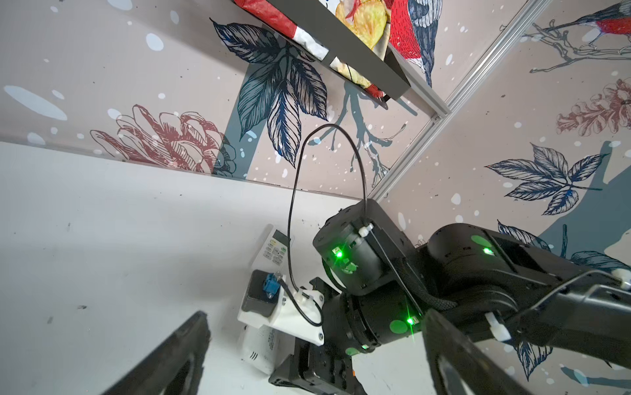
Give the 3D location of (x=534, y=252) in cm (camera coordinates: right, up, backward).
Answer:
(18.7, -4.8, -18.8)

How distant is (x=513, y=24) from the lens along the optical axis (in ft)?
2.14

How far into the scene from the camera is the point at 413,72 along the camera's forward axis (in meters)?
0.58

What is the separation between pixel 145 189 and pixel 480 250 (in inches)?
19.37

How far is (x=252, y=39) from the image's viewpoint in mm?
426

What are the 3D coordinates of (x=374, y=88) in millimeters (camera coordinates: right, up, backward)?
(114, 182, -417)

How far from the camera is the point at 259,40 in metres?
0.43

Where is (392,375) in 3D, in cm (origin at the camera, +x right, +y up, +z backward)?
(14.2, -31.1, -40.3)

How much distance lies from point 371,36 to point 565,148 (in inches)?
22.98

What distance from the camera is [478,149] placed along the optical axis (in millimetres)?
698

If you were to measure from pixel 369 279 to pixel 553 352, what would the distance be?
0.71 meters

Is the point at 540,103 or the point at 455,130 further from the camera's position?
the point at 455,130

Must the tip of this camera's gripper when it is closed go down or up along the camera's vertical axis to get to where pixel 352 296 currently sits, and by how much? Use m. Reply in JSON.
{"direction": "down", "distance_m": 0.050}

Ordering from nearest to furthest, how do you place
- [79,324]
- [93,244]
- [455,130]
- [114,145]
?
[79,324] → [93,244] → [114,145] → [455,130]

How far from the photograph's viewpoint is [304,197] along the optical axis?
0.68 metres

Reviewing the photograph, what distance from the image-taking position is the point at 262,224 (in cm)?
49.6

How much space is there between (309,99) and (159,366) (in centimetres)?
56.2

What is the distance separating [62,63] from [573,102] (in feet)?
3.45

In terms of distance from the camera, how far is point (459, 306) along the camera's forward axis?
0.16 meters

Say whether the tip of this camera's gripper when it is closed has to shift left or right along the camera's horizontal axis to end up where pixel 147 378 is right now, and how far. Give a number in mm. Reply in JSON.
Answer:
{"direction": "left", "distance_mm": 46}

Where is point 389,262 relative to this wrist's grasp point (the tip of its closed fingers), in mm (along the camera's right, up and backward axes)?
(65, -5, -94)

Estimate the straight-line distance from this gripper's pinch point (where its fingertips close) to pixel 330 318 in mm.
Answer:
161

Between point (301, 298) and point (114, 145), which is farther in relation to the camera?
point (114, 145)

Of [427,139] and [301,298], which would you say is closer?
[301,298]

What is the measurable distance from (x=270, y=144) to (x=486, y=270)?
522 mm

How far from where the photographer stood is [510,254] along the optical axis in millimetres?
186

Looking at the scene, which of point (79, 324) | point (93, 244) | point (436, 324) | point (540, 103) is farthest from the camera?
point (540, 103)
